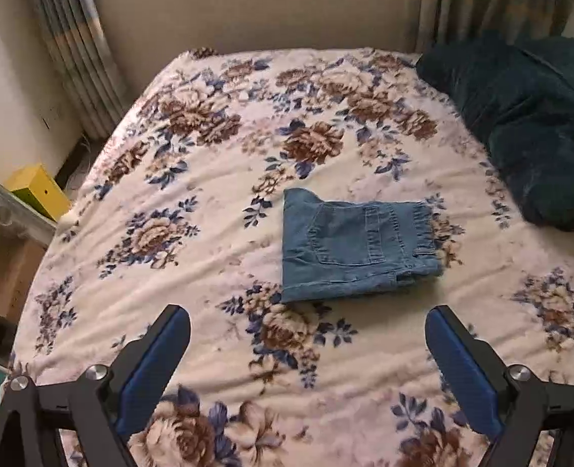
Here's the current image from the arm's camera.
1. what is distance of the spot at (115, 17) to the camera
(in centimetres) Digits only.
118.1
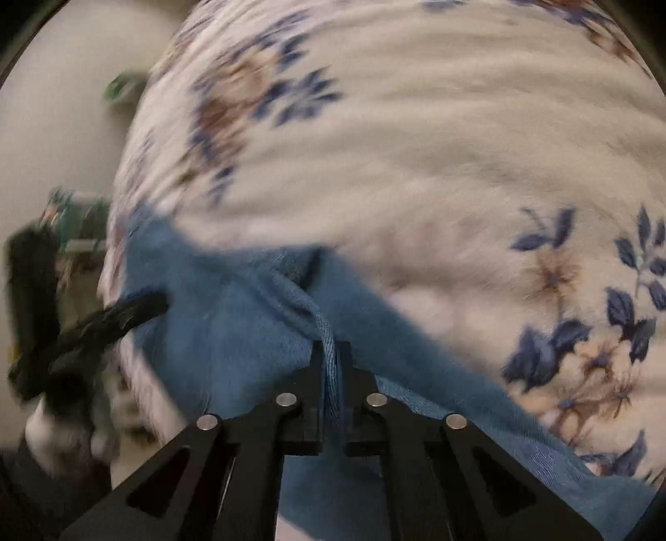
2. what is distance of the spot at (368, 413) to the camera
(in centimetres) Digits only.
6.8
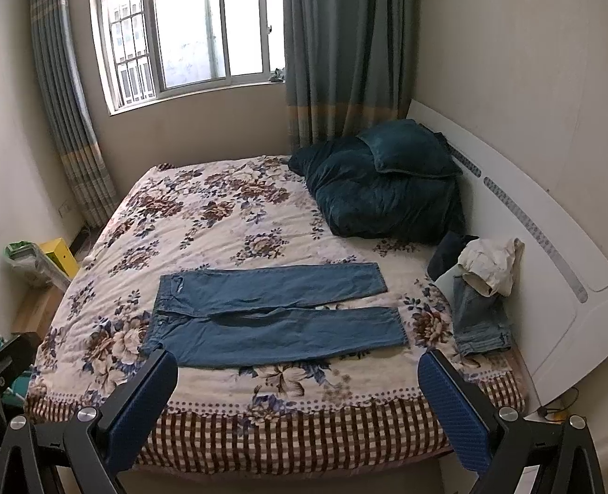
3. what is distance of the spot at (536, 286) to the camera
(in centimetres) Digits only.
76.0
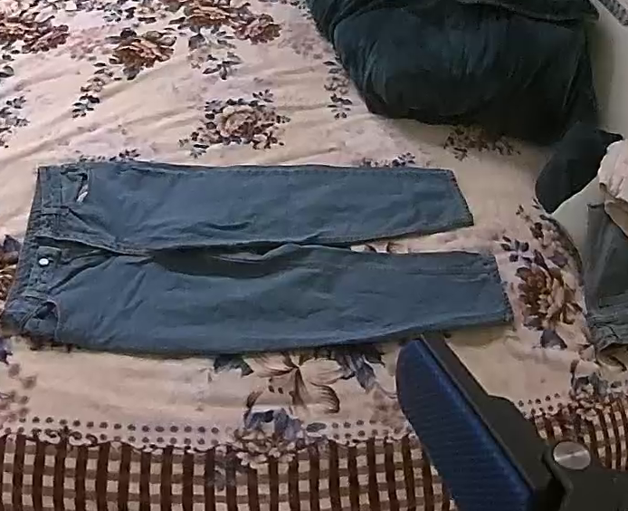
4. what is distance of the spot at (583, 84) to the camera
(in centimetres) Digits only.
125.4
